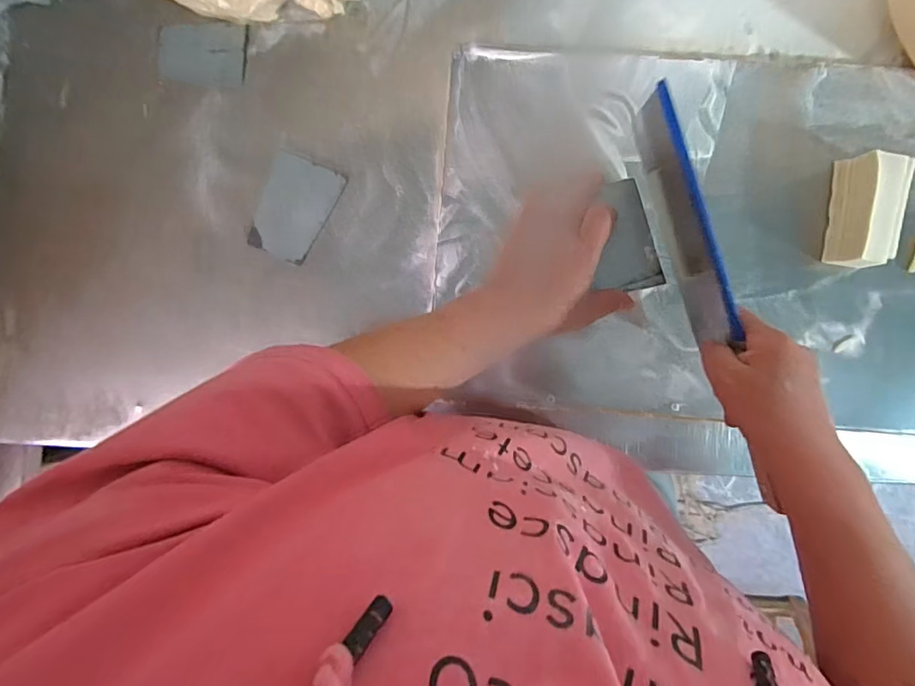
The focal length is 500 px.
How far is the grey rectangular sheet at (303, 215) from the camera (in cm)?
50.3
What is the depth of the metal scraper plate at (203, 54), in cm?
52.6
